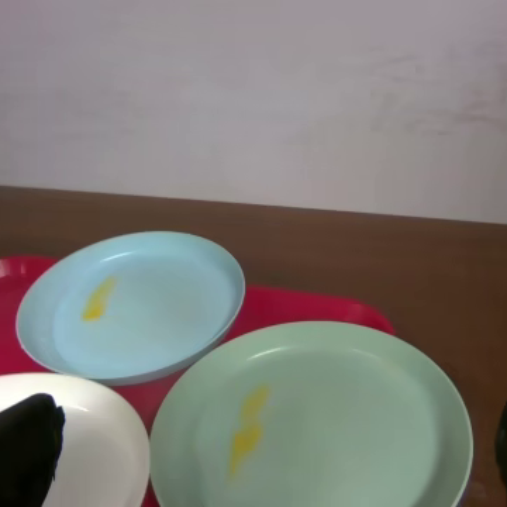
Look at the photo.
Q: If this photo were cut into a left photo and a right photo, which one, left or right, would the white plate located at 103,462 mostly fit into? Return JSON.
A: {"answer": "left"}
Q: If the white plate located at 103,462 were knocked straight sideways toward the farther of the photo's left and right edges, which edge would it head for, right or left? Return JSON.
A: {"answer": "right"}
